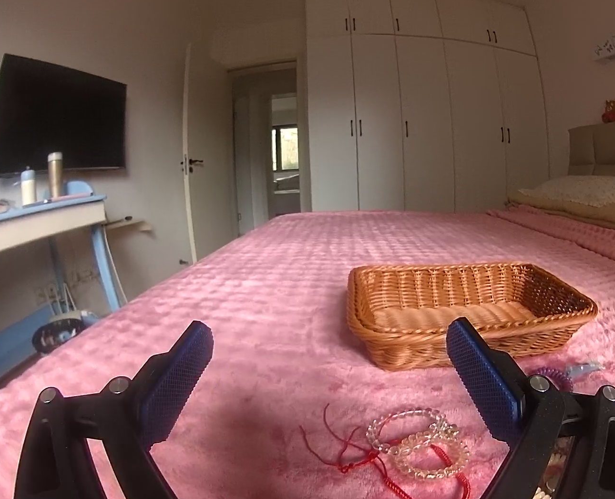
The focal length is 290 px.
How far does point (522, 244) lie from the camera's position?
0.711m

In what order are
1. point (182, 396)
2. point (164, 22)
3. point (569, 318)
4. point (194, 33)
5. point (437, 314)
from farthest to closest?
point (194, 33)
point (164, 22)
point (437, 314)
point (569, 318)
point (182, 396)

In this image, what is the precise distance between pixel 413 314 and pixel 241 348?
22.4 cm

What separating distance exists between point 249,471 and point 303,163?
247.2cm

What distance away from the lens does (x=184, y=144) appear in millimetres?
2107

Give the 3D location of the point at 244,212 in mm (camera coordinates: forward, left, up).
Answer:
(4112, 906, 522)

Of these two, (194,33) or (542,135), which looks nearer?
(542,135)

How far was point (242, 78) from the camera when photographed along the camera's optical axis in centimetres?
323.1

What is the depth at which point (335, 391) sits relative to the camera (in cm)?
24.5

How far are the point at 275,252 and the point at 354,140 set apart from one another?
163.9 cm

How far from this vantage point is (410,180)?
2111mm

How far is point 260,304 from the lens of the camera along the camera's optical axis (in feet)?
1.452

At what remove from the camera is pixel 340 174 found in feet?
7.120

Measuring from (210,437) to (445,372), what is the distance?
227 mm

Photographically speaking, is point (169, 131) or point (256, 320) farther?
point (169, 131)

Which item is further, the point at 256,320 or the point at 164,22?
the point at 164,22

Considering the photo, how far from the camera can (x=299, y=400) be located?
23.6cm

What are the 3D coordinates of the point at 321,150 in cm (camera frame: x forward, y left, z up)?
(214.3, -9.7, 75.4)

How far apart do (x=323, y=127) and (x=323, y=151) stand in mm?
192

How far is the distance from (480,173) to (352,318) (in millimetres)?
2294

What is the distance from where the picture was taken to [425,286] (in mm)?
392

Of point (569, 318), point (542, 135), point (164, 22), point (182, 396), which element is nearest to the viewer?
point (182, 396)

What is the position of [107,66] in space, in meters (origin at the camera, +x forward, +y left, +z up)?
(1.238, 1.275, 1.108)
